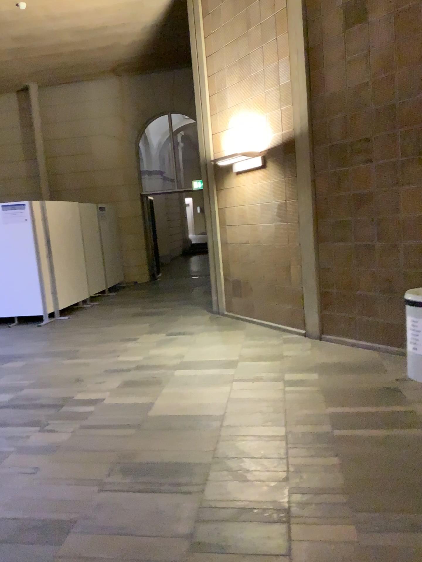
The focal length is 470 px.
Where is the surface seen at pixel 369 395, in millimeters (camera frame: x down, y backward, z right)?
(924, -3578, 1221)

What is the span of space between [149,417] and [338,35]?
155 inches

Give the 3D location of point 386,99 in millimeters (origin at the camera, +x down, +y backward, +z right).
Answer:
(-1593, -4215, 1598)

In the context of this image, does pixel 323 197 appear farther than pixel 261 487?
Yes

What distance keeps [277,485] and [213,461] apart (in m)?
0.45

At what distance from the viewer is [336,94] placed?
4.63m

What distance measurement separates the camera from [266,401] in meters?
3.63

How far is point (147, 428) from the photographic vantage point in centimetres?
331

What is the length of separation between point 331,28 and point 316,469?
4072 millimetres

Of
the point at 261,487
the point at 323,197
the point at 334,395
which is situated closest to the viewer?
the point at 261,487

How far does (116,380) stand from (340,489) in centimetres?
248

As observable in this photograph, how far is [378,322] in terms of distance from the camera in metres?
4.61

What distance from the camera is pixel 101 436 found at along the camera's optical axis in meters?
3.22

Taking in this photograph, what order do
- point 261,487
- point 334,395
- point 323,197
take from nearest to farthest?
point 261,487, point 334,395, point 323,197

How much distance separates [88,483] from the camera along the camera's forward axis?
8.72 ft

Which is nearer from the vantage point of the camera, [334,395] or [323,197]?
[334,395]

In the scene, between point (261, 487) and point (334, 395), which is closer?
point (261, 487)

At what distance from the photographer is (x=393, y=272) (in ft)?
14.5

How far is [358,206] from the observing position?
4.61 m

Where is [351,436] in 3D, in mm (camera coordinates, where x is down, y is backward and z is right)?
(1031, -2963, 900)

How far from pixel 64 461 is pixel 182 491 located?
2.86 ft

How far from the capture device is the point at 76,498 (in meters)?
2.52

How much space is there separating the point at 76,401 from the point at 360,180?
3319 millimetres
